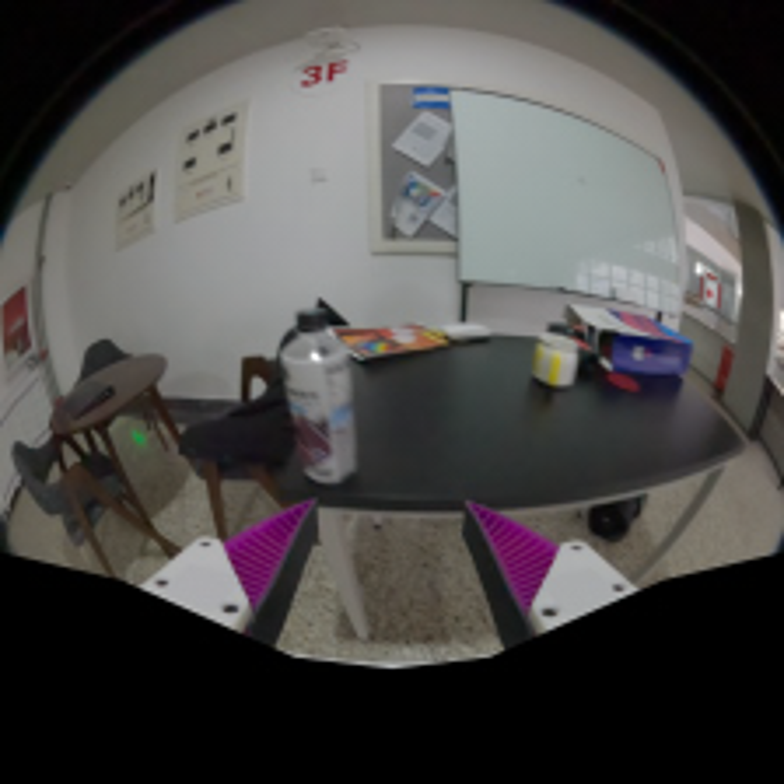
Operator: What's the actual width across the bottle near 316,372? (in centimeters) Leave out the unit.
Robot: 6.3
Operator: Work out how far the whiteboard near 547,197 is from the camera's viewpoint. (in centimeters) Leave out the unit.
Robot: 88.5
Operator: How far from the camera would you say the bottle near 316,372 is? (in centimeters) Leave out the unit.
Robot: 27.3
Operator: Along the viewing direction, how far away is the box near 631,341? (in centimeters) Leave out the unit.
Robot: 59.0
